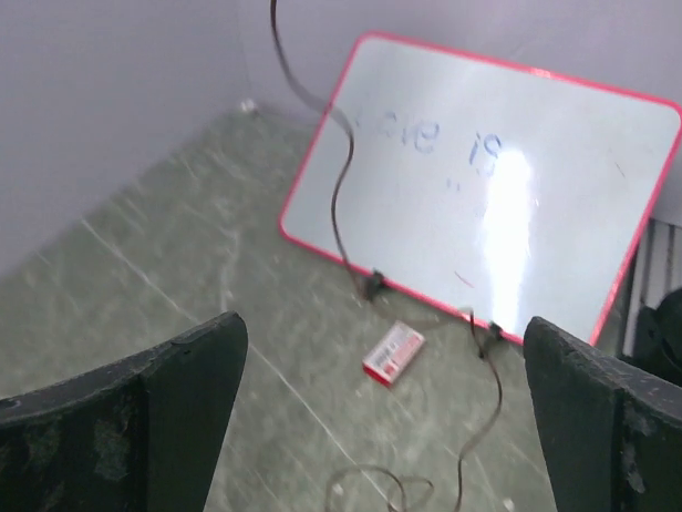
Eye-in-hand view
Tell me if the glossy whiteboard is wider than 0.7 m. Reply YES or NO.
NO
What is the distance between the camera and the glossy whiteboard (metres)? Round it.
0.55 m
